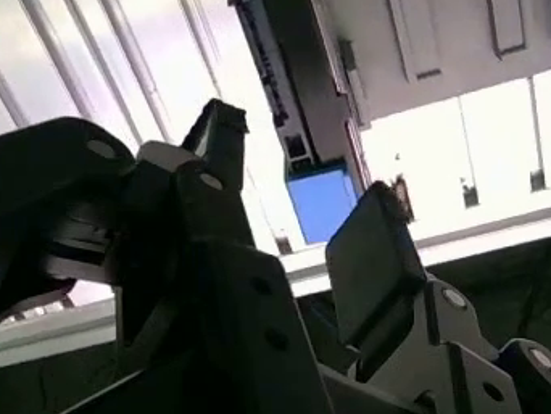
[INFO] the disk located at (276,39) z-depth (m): 0.185
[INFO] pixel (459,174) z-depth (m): 0.389
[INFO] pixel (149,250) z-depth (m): 0.106
